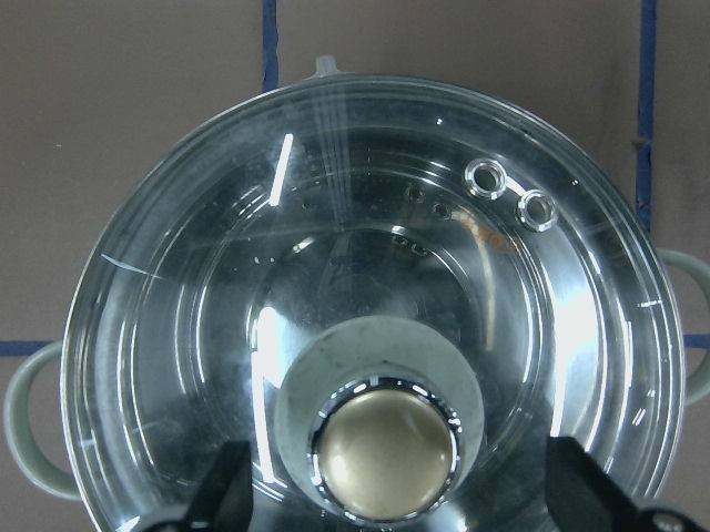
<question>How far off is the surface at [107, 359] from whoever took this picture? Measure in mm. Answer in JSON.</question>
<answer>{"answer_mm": 200}</answer>
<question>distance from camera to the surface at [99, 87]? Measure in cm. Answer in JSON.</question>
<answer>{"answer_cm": 32.6}</answer>
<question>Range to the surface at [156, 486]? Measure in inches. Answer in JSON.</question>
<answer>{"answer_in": 8.2}</answer>
